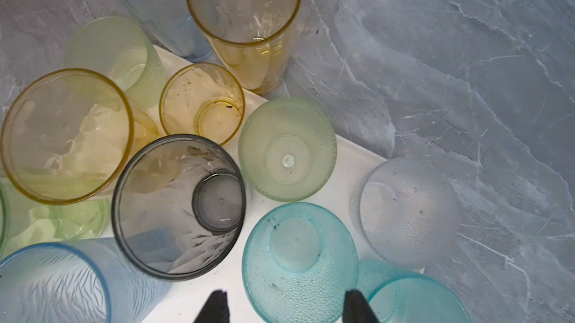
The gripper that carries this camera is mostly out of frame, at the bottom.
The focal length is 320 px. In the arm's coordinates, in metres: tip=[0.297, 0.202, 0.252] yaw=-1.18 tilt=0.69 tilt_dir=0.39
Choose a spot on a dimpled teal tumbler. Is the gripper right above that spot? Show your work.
Dimpled teal tumbler: at (300, 256)
Going straight down, the gripper lands at: (288, 247)
Offset right in the picture ~ 0.008 m
Offset up in the picture ~ -0.006 m
Picture right, in the arm's axes = (cos(yaw), sin(yaw)) = (cos(-1.18), sin(-1.18)) = (0.381, -0.925)
Picture up, in the arm's axes = (-sin(yaw), cos(yaw)) = (0.925, 0.381)
Move = offset right * picture right + offset up * picture up = 0.008 * (0.381, -0.925) + (-0.006) * (0.925, 0.381) = (-0.003, -0.010) m
New position = tip + move = (0.297, 0.202) + (-0.003, -0.010) = (0.294, 0.192) m
Distance to move = sqrt((-0.003)**2 + (-0.010)**2) = 0.010 m
Lined up (within 0.02 m)? 0.010 < 0.02, so yes
